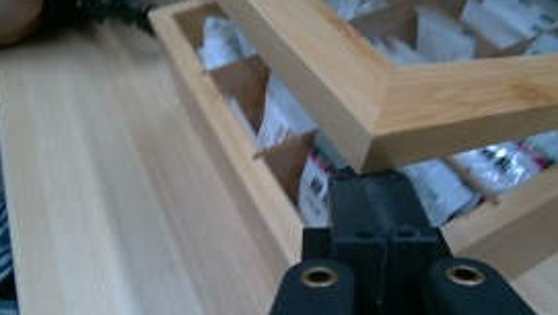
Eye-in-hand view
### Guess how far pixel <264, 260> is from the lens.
244mm.

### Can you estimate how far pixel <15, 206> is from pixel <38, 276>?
59mm.

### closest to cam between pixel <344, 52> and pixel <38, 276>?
Pixel <344, 52>.

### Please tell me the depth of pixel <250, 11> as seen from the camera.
169mm.

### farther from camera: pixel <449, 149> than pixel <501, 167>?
No.

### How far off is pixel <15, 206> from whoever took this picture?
294mm.

